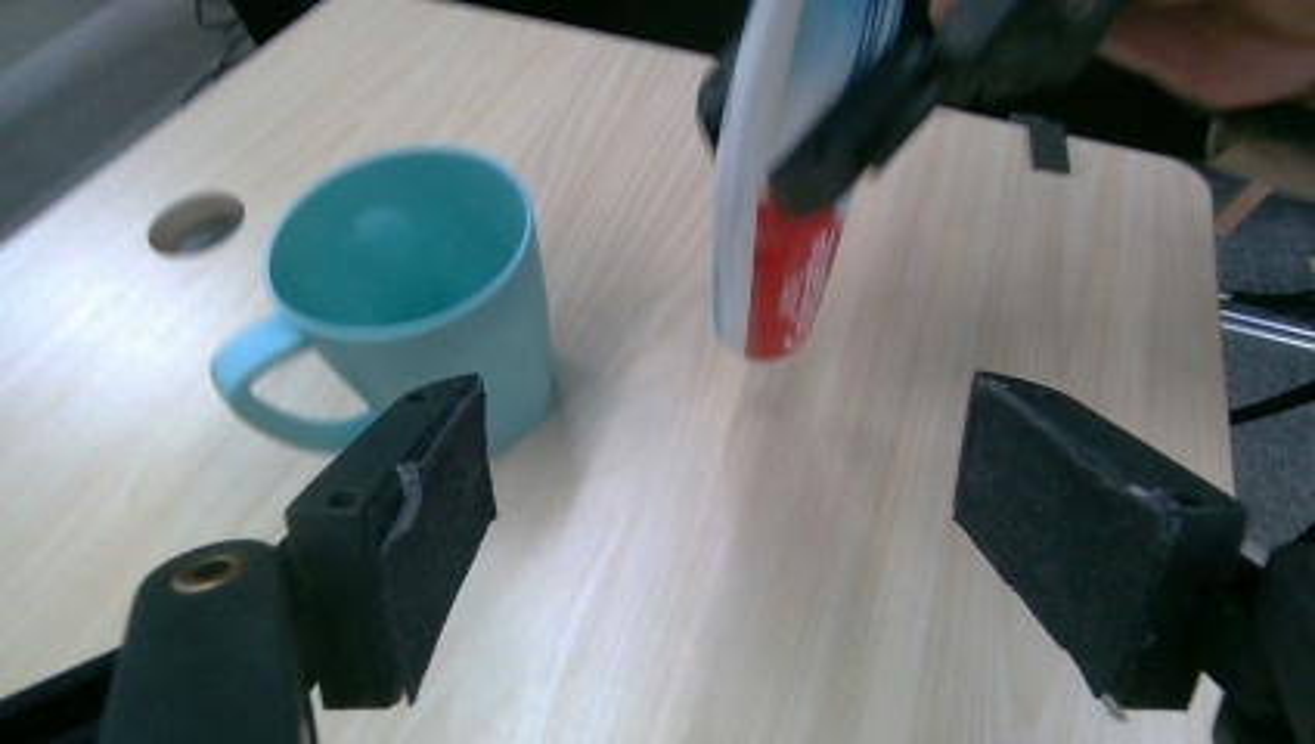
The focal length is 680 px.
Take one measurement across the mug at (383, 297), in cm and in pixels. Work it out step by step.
Actual size ~ 8.6 cm
Endpoints: (272, 295), (545, 300)
Size in pixels = sqrt((545 - 272)**2 + (300 - 295)**2) = 273 px
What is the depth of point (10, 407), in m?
0.304
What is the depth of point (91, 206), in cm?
37.6
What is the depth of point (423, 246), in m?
0.272
